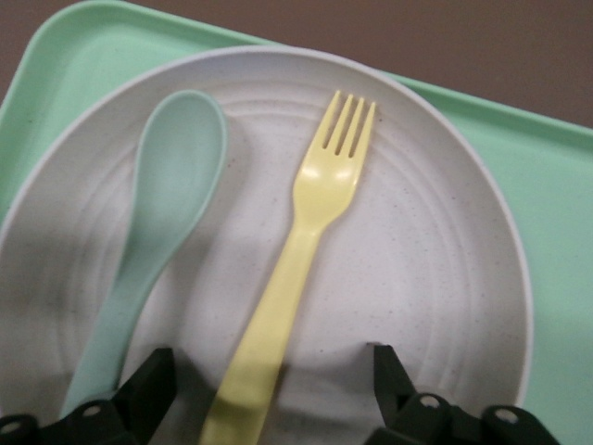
If this image were projected onto a see-through screen, is the tray near x=95, y=45 on the right or left for viewers on the projector's side?
left
Which side of the image has the tray near x=95, y=45 in it, right or left?
left
